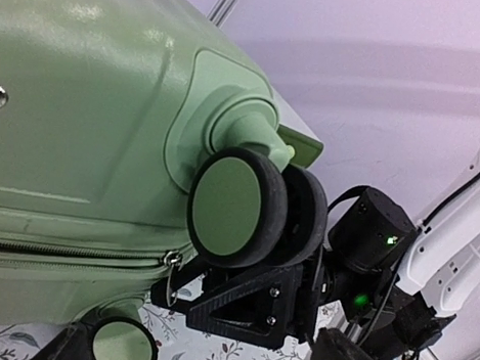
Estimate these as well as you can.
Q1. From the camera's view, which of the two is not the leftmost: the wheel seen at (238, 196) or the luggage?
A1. the wheel

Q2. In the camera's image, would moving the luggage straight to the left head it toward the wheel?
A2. no

